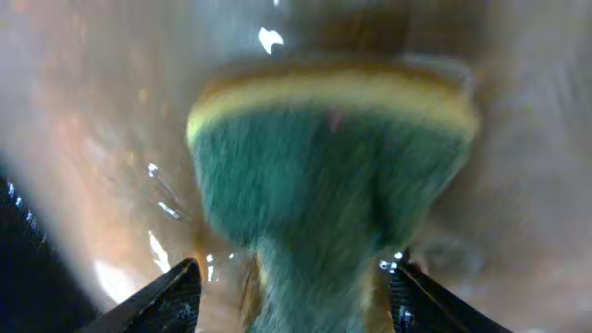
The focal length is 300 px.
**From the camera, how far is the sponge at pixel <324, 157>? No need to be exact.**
Depth: 0.07 m.

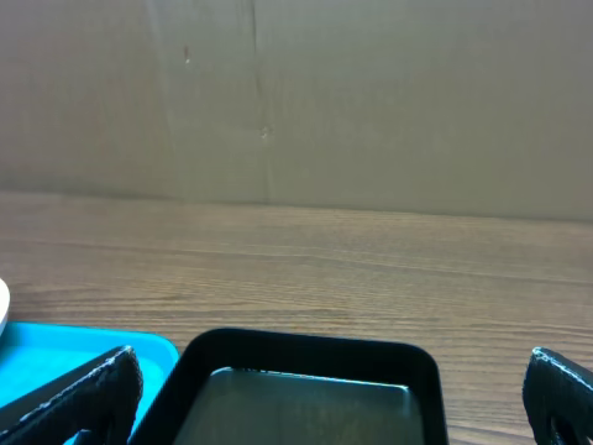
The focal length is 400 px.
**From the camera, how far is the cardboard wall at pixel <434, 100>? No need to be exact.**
Depth: 0.53 m.

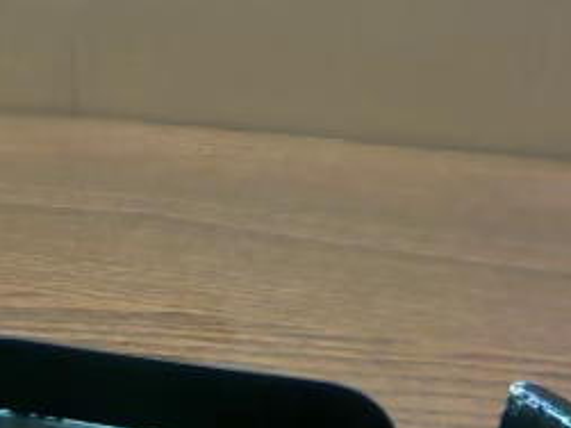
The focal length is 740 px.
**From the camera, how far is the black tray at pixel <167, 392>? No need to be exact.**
Depth: 0.32 m.

